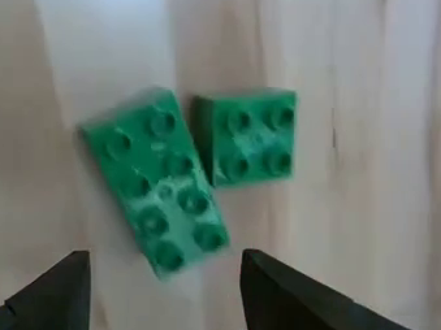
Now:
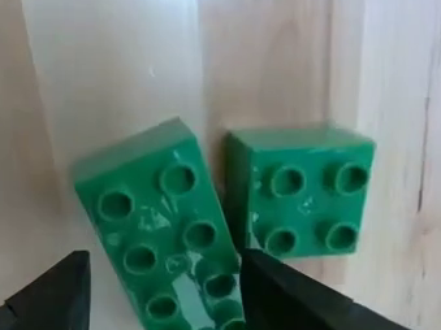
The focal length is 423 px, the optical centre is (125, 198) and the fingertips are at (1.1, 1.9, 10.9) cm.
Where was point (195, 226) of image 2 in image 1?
[177, 158]
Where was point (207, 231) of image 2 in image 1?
[186, 162]
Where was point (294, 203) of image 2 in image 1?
[245, 138]
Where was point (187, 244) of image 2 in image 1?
[172, 173]
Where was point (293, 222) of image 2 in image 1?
[246, 153]
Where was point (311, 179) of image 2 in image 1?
[256, 119]
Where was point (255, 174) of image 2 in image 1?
[216, 119]
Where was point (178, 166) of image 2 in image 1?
[163, 115]
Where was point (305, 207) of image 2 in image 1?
[253, 141]
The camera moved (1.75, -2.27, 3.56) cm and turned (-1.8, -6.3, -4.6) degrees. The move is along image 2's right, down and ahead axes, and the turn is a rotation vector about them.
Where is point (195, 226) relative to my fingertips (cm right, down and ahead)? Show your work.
Match in image 1: (177, 158)
Lens distortion: small
With the camera's turn undone = (177, 158) rotated by (1.8, 6.3, 4.6) degrees = (229, 150)
Disparity in y = 150 - 226 = -76 px
Pixels from centre = 150 - 198 = -48 px
Depth = (focal length × move down - pixels from centre × move ahead) / disparity = (423 × (-2.27) - (-48) × 3.56) / (-76) = (-960.21 - (-170.88)) / (-76) = -789.33 / (-76) = 10.4 cm
Right of the camera = (x - centre x) × depth / focal length = (195 - 125) × 10.4 / 423 = 1.7 cm
Down from the camera = (y - centre y) × depth / focal length = (226 - 198) × 10.4 / 423 = 0.7 cm
From the fingertips = (right, down, depth) - fingertips = (1.7, 0.7, 10.4) - (1.1, 1.9, 10.9) = (0.6, -1.2, -0.5) cm
Would the fingertips close on that exact spot? maybe
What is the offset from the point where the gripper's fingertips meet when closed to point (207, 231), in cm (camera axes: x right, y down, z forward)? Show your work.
Match in image 1: (186, 162)
Lens distortion: small
With the camera's turn undone = (186, 162) rotated by (1.8, 6.3, 4.6) degrees = (238, 155)
Disparity in y = 155 - 231 = -76 px
Pixels from centre = 155 - 198 = -43 px
Depth = (focal length × move down - pixels from centre × move ahead) / disparity = (423 × (-2.27) - (-43) × 3.56) / (-76) = (-960.21 - (-153.08)) / (-76) = -807.13 / (-76) = 10.6 cm
Right of the camera = (x - centre x) × depth / focal length = (207 - 125) × 10.6 / 423 = 2.1 cm
Down from the camera = (y - centre y) × depth / focal length = (231 - 198) × 10.6 / 423 = 0.8 cm
From the fingertips = (right, down, depth) - fingertips = (2.1, 0.8, 10.6) - (1.1, 1.9, 10.9) = (1.0, -1.1, -0.3) cm
Would the fingertips close on that exact spot? maybe
